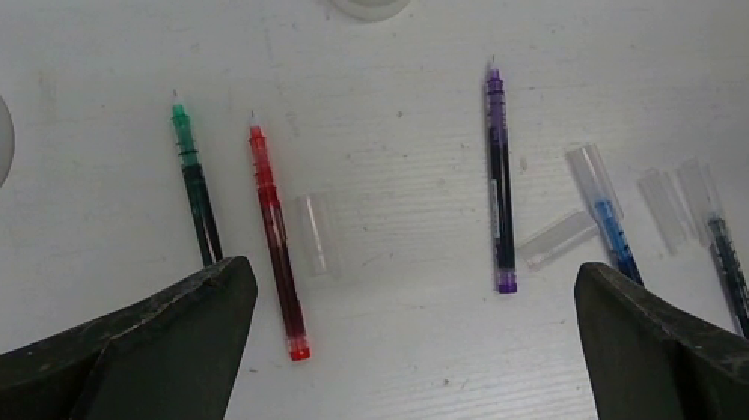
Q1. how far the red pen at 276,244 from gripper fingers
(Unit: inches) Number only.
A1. 6.0

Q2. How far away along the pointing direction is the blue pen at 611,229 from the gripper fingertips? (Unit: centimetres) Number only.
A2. 10.6

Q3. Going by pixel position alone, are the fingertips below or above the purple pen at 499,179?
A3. below

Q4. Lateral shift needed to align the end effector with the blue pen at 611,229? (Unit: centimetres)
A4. 9.8 right

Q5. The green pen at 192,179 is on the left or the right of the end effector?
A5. left

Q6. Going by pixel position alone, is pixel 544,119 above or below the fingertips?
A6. above

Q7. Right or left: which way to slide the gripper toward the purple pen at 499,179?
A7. right

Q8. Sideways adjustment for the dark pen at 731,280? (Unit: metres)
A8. 0.165 right

